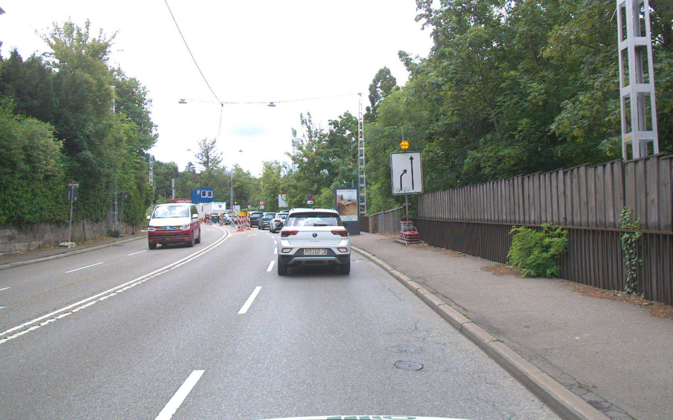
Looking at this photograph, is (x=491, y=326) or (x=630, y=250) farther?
(x=630, y=250)

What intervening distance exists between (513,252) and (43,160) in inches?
786

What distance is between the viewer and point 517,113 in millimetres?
16395

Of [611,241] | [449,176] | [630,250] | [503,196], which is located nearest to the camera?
[630,250]

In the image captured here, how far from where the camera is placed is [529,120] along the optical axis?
1628cm

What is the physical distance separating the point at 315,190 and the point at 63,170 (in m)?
35.9

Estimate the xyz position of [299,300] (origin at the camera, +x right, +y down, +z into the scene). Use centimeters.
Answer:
(-72, 150, 950)

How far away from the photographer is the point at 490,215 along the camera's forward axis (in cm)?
1475

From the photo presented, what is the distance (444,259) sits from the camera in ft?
50.2

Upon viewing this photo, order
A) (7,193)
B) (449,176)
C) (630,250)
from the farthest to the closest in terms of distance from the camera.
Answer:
(449,176)
(7,193)
(630,250)

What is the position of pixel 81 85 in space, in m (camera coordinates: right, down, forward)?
(-13.19, -5.83, 28.62)

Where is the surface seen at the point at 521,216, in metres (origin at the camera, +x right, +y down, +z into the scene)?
(4.02, 0.21, 12.67)

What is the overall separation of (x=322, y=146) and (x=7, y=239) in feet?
160

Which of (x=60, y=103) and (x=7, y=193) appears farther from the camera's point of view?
(x=60, y=103)

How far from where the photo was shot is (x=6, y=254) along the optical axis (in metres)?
21.4

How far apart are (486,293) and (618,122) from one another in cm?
346

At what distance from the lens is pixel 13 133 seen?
2035cm

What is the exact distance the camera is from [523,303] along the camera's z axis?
7973mm

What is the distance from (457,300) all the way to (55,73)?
80.9 feet

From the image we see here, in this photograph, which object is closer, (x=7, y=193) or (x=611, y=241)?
(x=611, y=241)

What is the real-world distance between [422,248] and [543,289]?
1071cm

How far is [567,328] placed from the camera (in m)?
6.33

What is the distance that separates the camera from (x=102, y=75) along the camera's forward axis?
3060 cm
